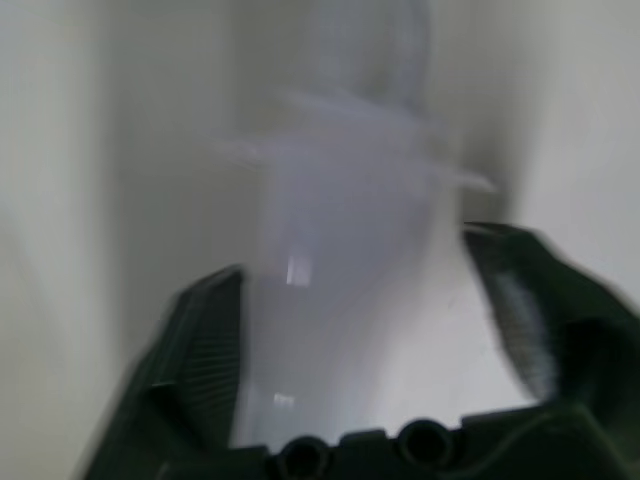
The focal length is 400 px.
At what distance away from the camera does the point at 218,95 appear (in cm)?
10.7

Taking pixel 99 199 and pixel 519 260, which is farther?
pixel 99 199

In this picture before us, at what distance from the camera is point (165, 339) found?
7.1cm

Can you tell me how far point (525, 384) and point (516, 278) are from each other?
2.1cm

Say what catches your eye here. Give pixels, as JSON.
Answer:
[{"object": "blurred barrel", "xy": [351, 200]}]

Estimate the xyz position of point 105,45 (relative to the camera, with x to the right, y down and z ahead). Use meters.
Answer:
(-0.061, -0.056, 0.113)

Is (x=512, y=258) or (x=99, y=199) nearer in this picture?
(x=512, y=258)

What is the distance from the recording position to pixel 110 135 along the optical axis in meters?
0.12

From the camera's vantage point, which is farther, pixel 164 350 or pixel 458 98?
pixel 458 98

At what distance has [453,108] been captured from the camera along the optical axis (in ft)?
0.32

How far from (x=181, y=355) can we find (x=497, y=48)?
98mm

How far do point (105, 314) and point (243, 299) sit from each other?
65 millimetres

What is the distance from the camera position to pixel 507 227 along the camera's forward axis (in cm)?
8.8

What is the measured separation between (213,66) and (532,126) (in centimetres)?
8.5

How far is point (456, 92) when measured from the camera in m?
0.10

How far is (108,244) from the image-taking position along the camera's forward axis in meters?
0.13

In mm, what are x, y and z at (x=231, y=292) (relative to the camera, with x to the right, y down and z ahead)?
(-19, 12, 91)

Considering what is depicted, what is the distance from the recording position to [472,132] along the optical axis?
0.10m
